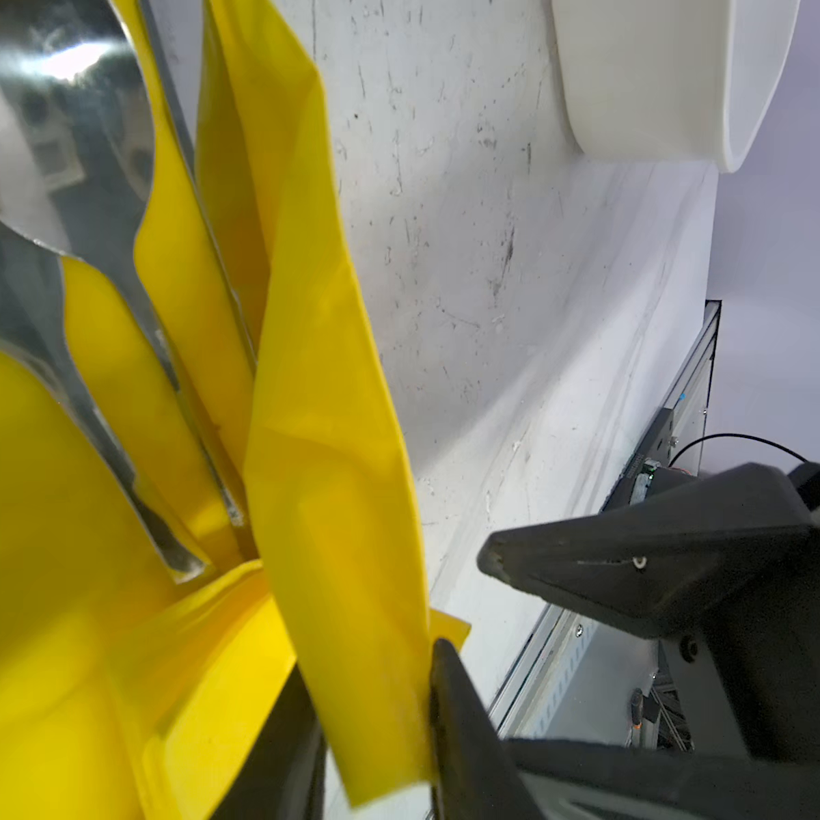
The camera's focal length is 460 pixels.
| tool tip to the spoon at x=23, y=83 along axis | 0.030 m. |
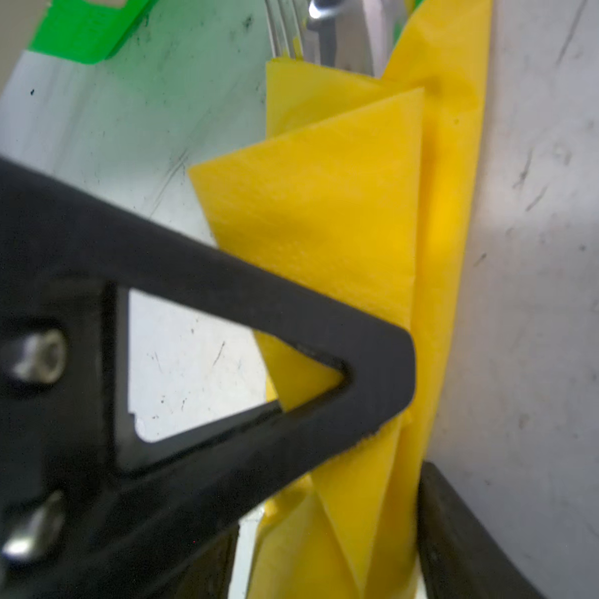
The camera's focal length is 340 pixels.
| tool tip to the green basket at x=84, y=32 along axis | 0.169 m. |
